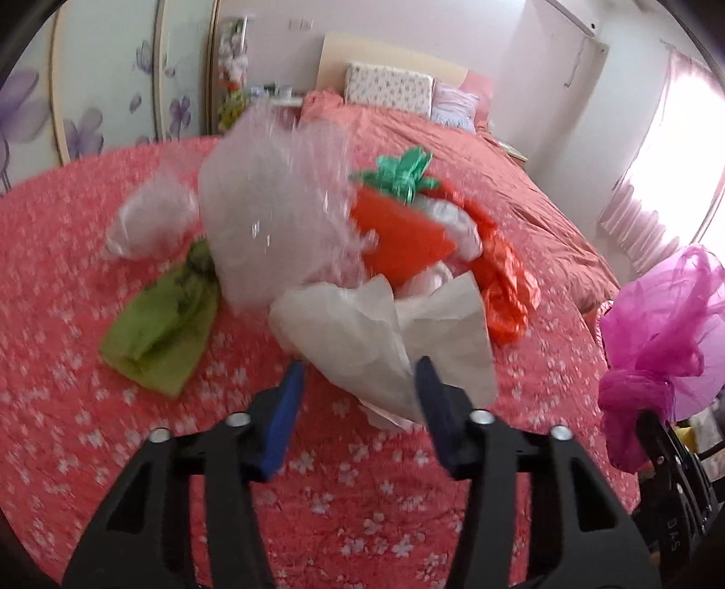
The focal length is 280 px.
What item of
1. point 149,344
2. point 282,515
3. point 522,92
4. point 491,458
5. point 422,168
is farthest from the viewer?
point 522,92

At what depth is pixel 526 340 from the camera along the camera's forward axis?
0.667 ft

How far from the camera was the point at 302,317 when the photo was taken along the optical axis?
4.34 inches

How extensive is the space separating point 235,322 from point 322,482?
0.106m

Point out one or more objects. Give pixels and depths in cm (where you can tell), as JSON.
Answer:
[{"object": "green bow", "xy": [403, 172], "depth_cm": 19.0}, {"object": "green bag", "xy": [159, 335], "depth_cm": 12.8}, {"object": "orange bag", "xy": [403, 236], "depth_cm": 14.6}, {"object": "crumpled white paper bag", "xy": [363, 335], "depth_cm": 10.3}, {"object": "small clear bag", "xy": [150, 218]}, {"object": "red flowered bed", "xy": [317, 490], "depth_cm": 11.1}]

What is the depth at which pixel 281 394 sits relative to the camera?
8.5 centimetres

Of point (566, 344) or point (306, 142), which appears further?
point (566, 344)

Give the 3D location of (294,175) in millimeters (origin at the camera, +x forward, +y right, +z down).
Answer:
(119, -31, -56)

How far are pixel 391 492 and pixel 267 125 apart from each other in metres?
0.196

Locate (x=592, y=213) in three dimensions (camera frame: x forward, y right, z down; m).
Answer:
(1.976, 2.304, -0.832)

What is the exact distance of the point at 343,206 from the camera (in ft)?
0.422

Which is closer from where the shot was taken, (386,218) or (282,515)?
(282,515)

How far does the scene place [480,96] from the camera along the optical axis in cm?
183.2

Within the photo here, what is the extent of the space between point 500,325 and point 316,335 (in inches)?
5.78

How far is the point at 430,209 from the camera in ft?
0.671

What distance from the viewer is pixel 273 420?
0.073 meters

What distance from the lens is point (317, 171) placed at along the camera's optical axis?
0.123 m

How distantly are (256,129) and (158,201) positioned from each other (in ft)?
0.333
